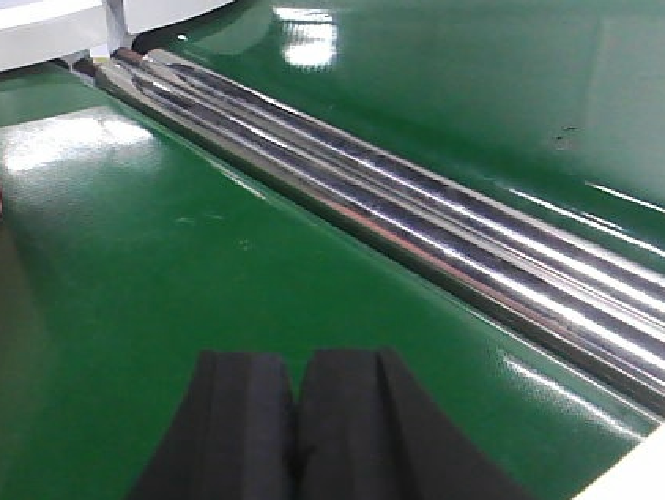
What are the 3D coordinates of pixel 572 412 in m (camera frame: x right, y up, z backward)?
(0.090, -0.061, -0.303)

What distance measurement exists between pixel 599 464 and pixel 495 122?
270mm

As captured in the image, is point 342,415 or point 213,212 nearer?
point 342,415

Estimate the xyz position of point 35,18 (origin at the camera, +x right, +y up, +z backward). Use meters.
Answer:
(-0.216, 0.169, -0.548)

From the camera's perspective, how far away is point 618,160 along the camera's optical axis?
0.460 m

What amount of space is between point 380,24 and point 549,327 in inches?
15.31

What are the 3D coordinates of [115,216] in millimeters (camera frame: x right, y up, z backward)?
(-115, 17, -405)

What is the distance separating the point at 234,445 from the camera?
0.295 ft

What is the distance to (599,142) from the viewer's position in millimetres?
478

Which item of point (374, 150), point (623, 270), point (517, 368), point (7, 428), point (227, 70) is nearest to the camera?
point (7, 428)

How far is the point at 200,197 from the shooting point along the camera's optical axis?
1.380 feet

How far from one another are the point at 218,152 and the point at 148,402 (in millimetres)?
209

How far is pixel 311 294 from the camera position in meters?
0.355

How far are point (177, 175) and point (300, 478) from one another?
0.368 m

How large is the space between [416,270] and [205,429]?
11.43 inches

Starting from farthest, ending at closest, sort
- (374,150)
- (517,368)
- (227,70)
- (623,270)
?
(227,70) → (374,150) → (623,270) → (517,368)

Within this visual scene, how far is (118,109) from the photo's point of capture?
510mm

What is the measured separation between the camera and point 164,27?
0.646 m

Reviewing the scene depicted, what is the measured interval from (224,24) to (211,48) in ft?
0.176

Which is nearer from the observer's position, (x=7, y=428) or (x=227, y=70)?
(x=7, y=428)

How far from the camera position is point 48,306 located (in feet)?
1.127

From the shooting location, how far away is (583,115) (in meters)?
0.509

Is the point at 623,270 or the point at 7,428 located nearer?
the point at 7,428
